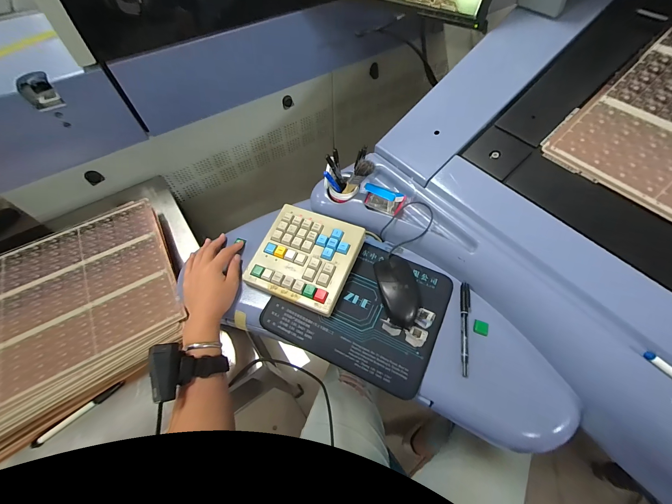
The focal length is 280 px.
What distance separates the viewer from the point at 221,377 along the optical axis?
1.326 ft

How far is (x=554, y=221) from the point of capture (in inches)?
15.97

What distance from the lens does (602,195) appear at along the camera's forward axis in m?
0.390

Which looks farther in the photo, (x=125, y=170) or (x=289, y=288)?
(x=125, y=170)

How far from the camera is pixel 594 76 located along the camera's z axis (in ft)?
1.418

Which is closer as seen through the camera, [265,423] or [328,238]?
[328,238]

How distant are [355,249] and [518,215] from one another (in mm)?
253

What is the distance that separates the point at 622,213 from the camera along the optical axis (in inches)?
15.11

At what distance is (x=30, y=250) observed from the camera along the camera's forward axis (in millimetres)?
593

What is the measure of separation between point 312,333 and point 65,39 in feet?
2.027

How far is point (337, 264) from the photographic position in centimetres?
45.6

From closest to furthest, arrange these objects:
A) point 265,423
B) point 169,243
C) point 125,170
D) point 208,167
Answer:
point 169,243, point 125,170, point 208,167, point 265,423

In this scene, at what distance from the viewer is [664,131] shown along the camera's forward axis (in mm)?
388

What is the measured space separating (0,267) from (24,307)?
0.122 meters

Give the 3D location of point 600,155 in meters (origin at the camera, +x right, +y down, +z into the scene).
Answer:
(0.378, -0.137, 0.403)

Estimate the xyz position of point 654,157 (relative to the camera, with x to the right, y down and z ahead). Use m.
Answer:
(0.431, -0.128, 0.382)

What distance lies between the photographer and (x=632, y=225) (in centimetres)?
37.9

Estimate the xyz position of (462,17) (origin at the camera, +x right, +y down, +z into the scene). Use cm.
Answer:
(23.1, -42.9, 51.7)

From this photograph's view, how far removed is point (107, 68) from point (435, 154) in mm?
616

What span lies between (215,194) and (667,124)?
3.347ft

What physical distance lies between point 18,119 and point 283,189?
694 millimetres

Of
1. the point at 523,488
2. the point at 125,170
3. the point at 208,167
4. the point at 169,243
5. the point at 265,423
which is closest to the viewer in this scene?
the point at 523,488

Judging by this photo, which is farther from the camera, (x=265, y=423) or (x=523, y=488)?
(x=265, y=423)
